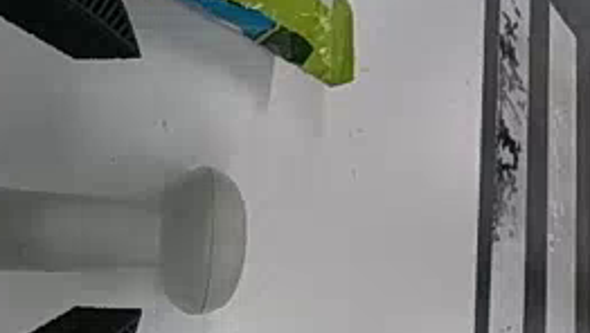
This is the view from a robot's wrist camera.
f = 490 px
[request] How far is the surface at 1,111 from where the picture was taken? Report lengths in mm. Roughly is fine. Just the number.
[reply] 220
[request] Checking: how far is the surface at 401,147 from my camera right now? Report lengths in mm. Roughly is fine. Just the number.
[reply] 434
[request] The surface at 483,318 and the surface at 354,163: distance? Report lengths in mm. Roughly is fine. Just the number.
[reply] 2019
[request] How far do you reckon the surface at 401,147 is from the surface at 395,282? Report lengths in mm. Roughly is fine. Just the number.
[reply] 119
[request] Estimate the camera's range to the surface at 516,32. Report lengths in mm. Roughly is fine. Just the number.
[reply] 2641
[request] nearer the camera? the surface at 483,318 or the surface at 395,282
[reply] surface at 395,282
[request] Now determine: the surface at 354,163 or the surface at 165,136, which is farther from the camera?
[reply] surface at 354,163
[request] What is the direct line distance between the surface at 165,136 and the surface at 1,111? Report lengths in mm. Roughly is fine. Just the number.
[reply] 80
